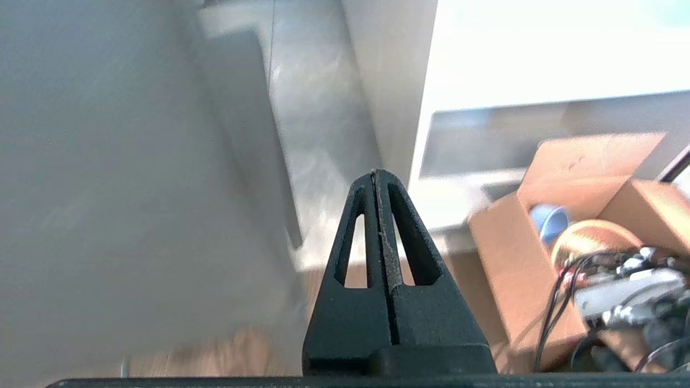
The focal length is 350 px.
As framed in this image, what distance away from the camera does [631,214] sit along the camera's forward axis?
0.751 m

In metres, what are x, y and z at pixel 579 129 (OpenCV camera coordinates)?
(0.681, -0.188, 1.011)

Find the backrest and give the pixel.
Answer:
[108,161]

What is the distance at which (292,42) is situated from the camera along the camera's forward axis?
1.720 m

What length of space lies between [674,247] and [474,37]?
1.850 ft

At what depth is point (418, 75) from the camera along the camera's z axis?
56.8 centimetres

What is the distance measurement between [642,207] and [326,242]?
724 millimetres

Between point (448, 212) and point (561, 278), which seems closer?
point (561, 278)

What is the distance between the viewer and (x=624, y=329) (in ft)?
1.787

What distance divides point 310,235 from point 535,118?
0.771 m

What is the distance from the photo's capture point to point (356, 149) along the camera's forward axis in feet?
3.917

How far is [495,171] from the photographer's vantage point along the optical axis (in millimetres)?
937

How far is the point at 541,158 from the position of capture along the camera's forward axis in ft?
2.254

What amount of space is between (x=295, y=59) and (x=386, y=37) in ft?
2.987

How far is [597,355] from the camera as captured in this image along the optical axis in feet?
1.679

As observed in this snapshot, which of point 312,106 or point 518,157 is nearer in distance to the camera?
point 518,157

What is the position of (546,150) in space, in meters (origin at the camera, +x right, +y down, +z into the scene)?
(0.386, -0.084, 0.671)

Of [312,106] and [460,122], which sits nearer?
[460,122]
